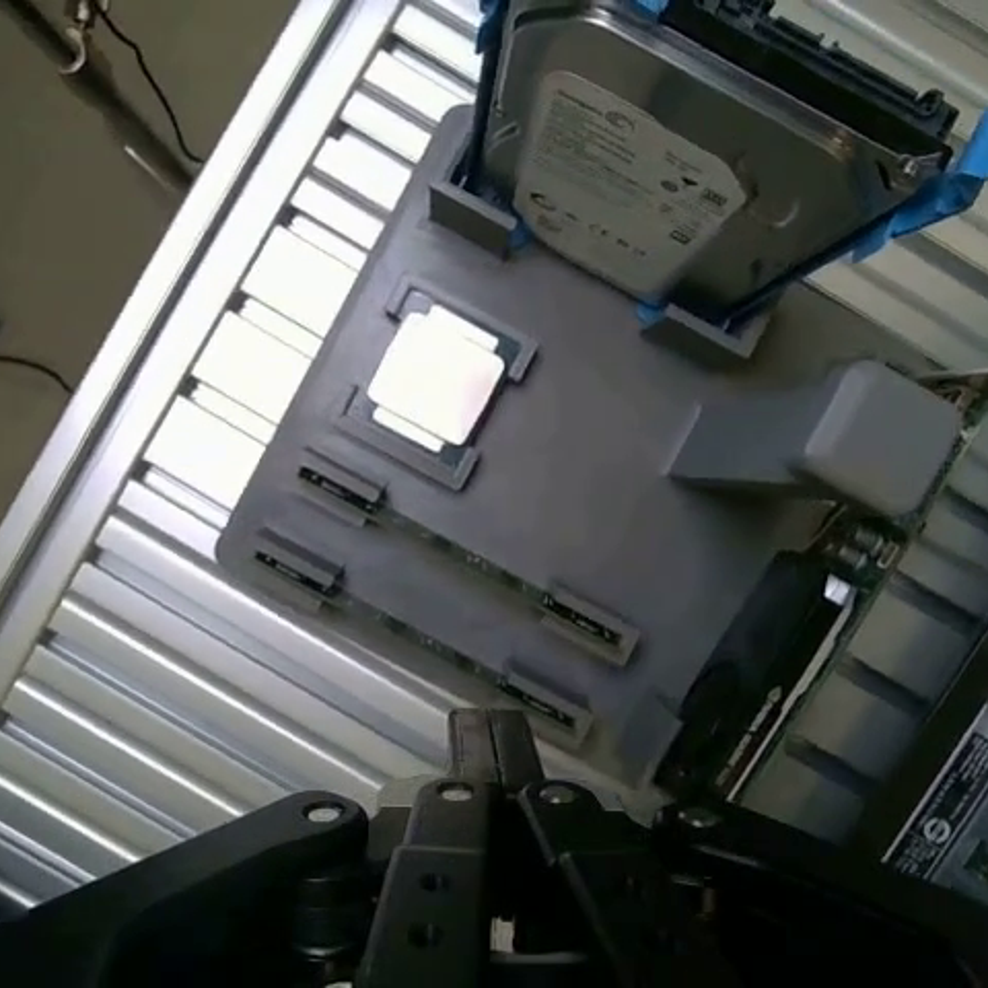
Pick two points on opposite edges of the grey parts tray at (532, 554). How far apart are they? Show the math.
Real size ≈ 16.3 cm
Opposite edges: (433, 677), (633, 317)
Size in pixels = √((633 - 433)² + (677 - 317)²) = 412 px
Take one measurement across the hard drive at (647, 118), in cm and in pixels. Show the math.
Real size ≈ 9.9 cm
Opposite edges: (502, 38), (858, 234)
Size in pixels = √((858 - 502)² + (234 - 38)²) = 406 px
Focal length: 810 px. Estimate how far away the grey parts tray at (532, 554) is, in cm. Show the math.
Distance = focal length · real size / size in pixels = 810 · 16.3 / 412 = 32.0 cm
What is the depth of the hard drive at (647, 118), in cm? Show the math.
Distance = focal length · real size / size in pixels = 810 · 9.9 / 406 = 19.8 cm
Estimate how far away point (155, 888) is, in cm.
8.6
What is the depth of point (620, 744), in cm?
32.0
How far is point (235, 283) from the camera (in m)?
0.33
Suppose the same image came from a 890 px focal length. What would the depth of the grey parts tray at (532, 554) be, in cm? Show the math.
Distance = focal length · real size / size in pixels = 890 · 16.3 / 412 = 35.2 cm
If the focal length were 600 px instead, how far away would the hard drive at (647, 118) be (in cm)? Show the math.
Distance = focal length · real size / size in pixels = 600 · 9.9 / 406 = 14.6 cm
